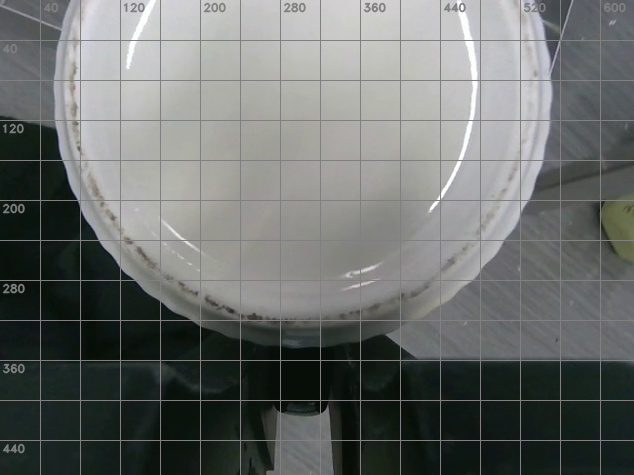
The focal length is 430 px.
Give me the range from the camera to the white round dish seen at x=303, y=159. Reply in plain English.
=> Maybe 79 millimeters.
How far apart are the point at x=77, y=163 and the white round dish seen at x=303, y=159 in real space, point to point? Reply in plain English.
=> My estimate is 38 millimeters.
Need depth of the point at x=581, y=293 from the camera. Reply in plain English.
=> Maybe 293 millimeters.
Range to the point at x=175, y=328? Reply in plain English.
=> Roughly 208 millimeters.
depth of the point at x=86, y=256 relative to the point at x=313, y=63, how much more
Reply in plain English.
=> Roughly 113 millimeters.
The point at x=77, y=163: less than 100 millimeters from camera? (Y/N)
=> Y
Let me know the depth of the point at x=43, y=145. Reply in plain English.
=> It's roughly 179 millimeters from the lens.
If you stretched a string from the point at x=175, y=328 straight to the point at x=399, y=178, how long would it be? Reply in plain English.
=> About 165 millimeters, straight-line.
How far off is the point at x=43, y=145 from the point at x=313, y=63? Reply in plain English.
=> Roughly 154 millimeters.
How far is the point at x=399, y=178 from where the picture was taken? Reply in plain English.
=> It's roughly 77 millimeters from the lens.
